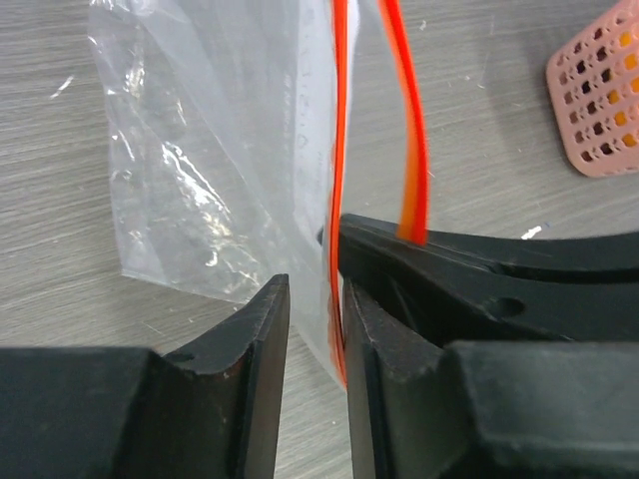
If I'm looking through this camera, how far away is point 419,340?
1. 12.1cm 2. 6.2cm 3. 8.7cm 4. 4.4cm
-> 3.
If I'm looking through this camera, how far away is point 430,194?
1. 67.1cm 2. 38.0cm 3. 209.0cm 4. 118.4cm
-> 2.
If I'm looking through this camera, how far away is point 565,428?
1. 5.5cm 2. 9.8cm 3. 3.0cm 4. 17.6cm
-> 3.
